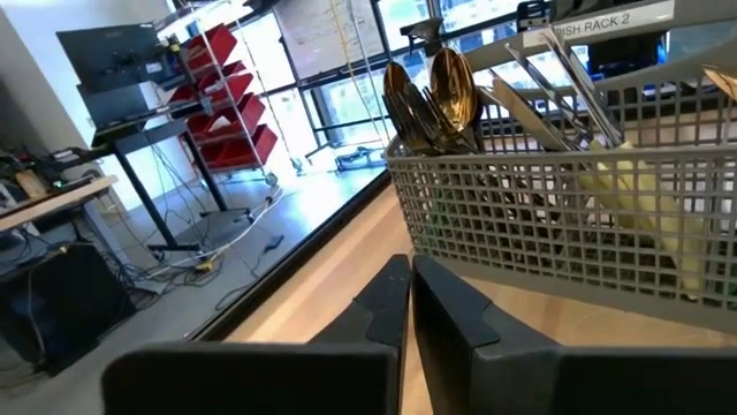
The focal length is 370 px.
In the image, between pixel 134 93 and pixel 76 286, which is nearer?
pixel 76 286

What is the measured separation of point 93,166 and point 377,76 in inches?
90.60

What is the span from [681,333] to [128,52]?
105.58 inches

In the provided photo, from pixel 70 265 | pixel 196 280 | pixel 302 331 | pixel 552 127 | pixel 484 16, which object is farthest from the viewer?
pixel 484 16

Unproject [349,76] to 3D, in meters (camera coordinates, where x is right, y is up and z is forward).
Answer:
(-0.210, 1.270, 3.510)

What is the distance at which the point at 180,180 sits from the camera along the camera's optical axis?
3097 millimetres

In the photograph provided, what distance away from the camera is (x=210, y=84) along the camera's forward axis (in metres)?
3.437

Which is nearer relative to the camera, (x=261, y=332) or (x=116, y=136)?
(x=261, y=332)

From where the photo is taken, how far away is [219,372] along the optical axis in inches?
1.37

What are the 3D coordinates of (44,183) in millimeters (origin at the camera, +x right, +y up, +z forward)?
(-1776, 150, 2000)

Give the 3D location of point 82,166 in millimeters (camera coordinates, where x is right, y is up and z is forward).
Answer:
(-1887, 292, 2404)

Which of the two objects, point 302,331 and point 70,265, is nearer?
point 302,331

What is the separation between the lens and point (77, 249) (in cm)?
196.5

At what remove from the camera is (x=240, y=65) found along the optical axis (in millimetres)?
3500

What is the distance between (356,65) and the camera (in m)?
3.389

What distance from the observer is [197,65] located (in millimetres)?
3357

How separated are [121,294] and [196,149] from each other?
3.940ft

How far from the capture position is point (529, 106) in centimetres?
27.6

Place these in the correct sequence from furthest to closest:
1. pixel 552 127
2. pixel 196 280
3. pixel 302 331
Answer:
pixel 196 280 → pixel 302 331 → pixel 552 127

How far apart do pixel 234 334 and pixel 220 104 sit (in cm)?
347.1

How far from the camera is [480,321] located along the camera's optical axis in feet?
0.216

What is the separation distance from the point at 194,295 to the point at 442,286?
233.4 cm

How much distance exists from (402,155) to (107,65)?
2422mm
